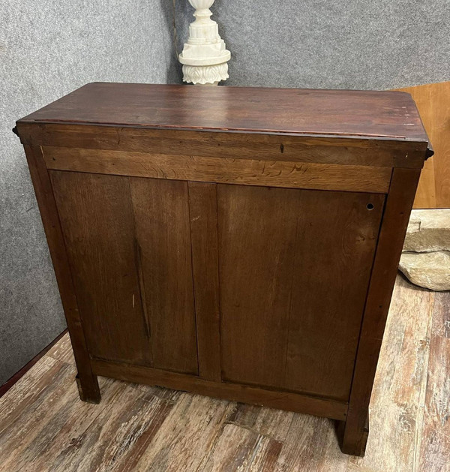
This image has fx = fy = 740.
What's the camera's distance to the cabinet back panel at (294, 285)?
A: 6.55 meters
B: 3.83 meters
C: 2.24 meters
C: 2.24 meters
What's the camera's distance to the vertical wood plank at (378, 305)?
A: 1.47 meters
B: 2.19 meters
B: 2.19 meters
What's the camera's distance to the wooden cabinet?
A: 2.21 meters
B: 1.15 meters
A: 2.21 meters
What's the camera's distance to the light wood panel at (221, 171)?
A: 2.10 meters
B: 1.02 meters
A: 2.10 meters
